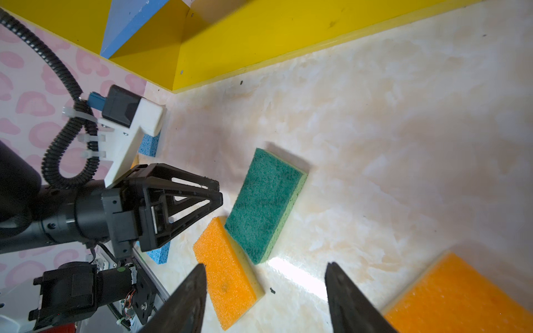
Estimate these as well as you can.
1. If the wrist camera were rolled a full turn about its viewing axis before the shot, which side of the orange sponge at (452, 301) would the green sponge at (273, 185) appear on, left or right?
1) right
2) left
2)
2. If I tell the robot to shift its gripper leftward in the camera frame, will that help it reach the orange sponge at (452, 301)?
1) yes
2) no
2)
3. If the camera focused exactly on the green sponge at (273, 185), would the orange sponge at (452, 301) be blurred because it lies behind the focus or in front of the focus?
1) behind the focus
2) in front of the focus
2)
